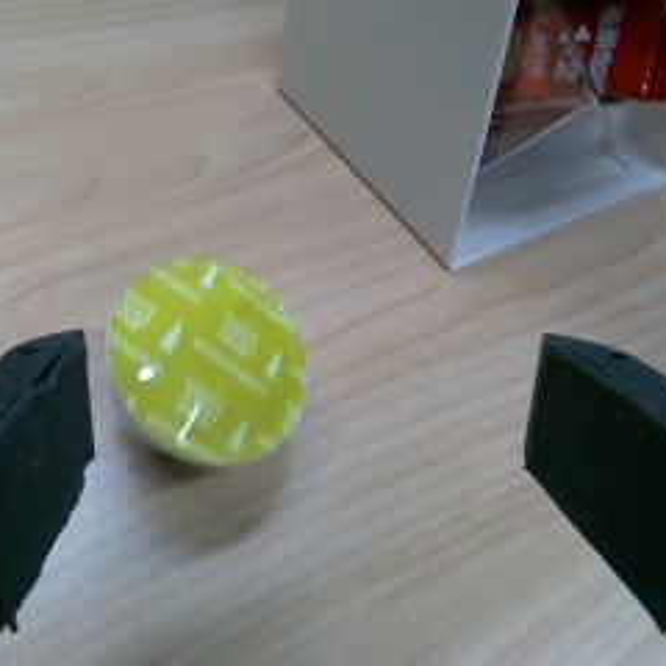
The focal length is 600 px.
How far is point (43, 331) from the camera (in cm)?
18.6
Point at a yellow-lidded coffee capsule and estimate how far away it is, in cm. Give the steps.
Pixel: (206, 353)
Opposite edges: (208, 259), (208, 464)
Span in pixels = 464 - 259 = 205 px
Real span: about 5.4 cm
Distance = focal length * real span / span in pixels = 600 * 5.4 / 205 = 15.8 cm
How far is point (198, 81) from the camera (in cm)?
27.5
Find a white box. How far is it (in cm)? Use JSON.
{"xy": [389, 62], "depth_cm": 20.9}
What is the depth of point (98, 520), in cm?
15.4
